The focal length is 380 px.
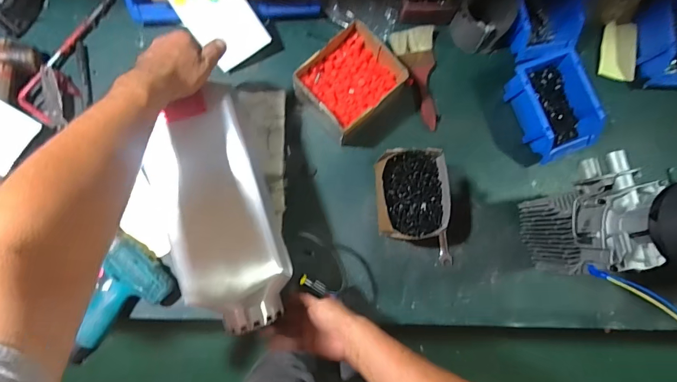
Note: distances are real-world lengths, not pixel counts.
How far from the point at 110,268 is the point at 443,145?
62.4 centimetres

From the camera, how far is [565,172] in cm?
71.5

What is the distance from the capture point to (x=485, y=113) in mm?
753

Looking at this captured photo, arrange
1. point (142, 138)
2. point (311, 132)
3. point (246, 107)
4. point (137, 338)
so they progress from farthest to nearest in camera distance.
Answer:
point (137, 338)
point (311, 132)
point (246, 107)
point (142, 138)

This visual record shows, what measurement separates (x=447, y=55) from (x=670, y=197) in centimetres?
46.0

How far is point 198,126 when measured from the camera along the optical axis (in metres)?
0.503

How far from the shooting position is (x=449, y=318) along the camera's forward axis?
67.7 centimetres

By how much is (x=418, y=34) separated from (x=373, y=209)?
0.348 meters

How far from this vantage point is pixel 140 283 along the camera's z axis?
0.613 m

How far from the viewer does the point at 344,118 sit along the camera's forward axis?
0.640 metres

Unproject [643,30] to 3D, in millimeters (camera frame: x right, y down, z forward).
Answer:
(623, -328, 769)

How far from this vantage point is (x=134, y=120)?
36.7cm

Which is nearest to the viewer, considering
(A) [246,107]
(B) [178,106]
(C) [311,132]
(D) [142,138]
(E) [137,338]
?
(D) [142,138]

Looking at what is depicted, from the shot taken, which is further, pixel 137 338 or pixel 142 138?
pixel 137 338

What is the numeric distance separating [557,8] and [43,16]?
99.1 cm

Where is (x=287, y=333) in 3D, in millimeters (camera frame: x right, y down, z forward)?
(-77, 218, 574)

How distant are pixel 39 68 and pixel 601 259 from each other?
0.949 metres

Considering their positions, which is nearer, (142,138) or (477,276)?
(142,138)

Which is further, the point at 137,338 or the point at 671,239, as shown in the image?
the point at 137,338

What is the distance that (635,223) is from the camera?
486 mm

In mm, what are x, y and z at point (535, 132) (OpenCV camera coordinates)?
(363, -107, 692)

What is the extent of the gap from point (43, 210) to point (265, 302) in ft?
1.052

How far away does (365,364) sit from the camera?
0.488 meters
